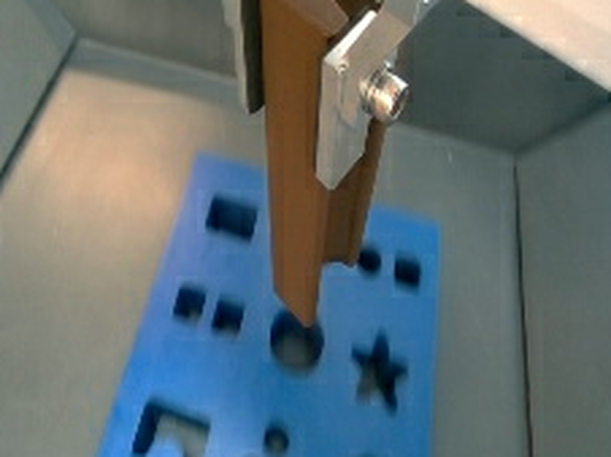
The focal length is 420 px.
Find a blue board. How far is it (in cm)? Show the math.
Pixel: (236, 425)
Edge pixels: (138, 330), (430, 418)
Span in the image = sqrt((430 - 138)^2 + (418 - 330)^2) = 305 px
Real span: about 22.8 cm
Distance = focal length * real span / span in the image = 420 * 22.8 / 305 = 31.4 cm
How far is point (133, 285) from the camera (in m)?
0.398
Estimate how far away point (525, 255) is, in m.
0.412
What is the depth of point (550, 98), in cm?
41.5
